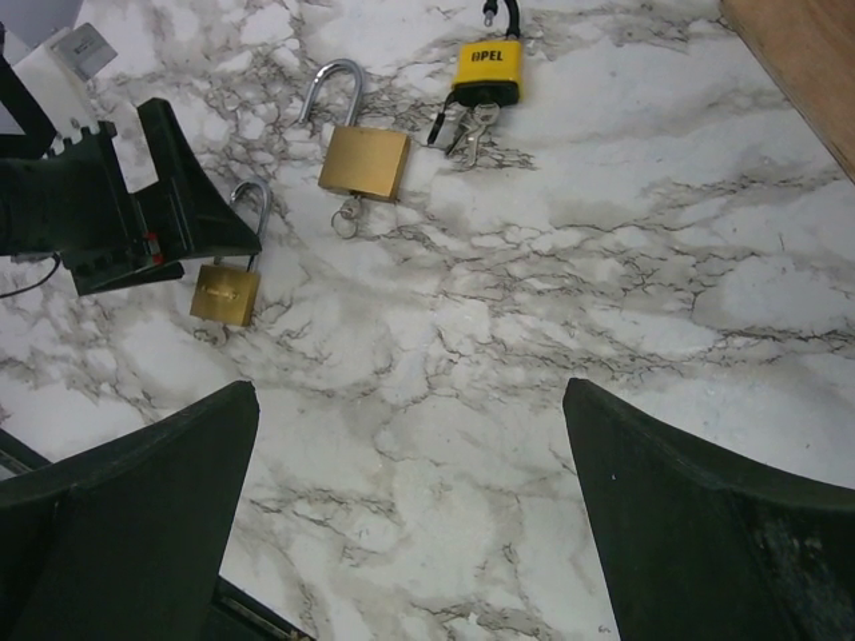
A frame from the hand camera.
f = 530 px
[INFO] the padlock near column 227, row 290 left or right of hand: left
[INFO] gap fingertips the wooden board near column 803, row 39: 33.6 centimeters
